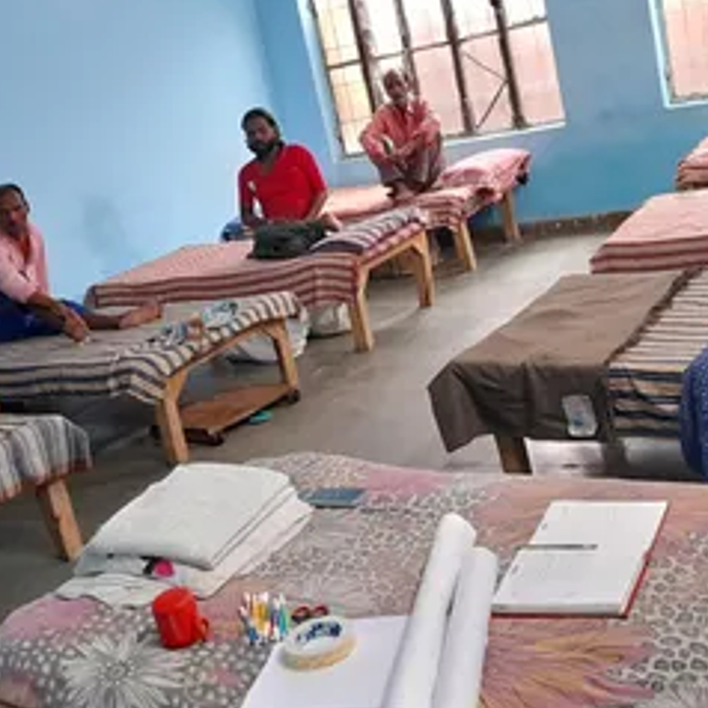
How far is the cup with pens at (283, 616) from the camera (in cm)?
167.8
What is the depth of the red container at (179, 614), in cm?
169.2
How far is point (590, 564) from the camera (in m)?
1.67
